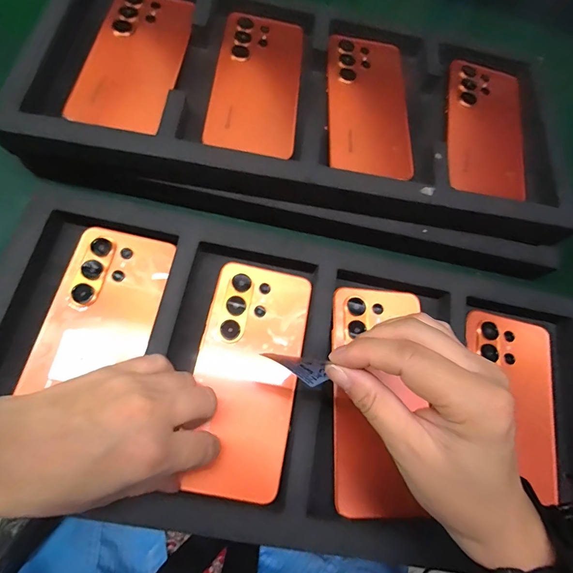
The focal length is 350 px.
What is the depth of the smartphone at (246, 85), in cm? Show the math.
Edge pixels: (271, 19), (246, 152)
Actual size across the line of sight ≈ 12.5 cm
Size in the image = √((271 − 246)² + (152 − 19)²) = 135 px
Distance = focal length × actual size / size in the image = 350 × 12.5 / 135 = 32.4 cm
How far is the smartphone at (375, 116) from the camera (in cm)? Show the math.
Edge pixels: (367, 40), (371, 174)
Actual size across the line of sight ≈ 12.8 cm
Size in the image = √((371 − 367)² + (174 − 40)²) = 134 px
Distance = focal length × actual size / size in the image = 350 × 12.8 / 134 = 33.4 cm
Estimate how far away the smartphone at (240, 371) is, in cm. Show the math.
Edge pixels: (263, 267), (224, 498)
Actual size across the line of sight ≈ 18.0 cm
Size in the image = √((263 − 224)² + (498 − 267)²) = 234 px
Distance = focal length × actual size / size in the image = 350 × 18.0 / 234 = 26.9 cm
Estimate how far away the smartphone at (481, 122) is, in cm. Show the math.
Edge pixels: (478, 64), (486, 195)
Actual size across the line of sight ≈ 13.0 cm
Size in the image = √((486 − 478)² + (195 − 64)²) = 131 px
Distance = focal length × actual size / size in the image = 350 × 13.0 / 131 = 34.7 cm
